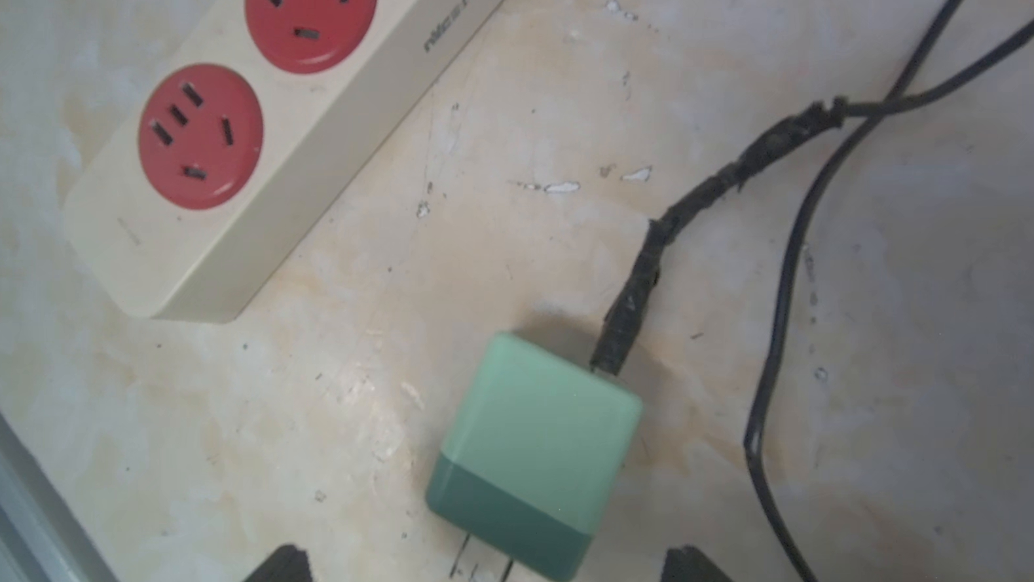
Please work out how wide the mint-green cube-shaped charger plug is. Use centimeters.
Roughly 4 centimeters
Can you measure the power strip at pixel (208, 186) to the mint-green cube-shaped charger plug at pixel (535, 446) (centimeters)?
Roughly 11 centimeters
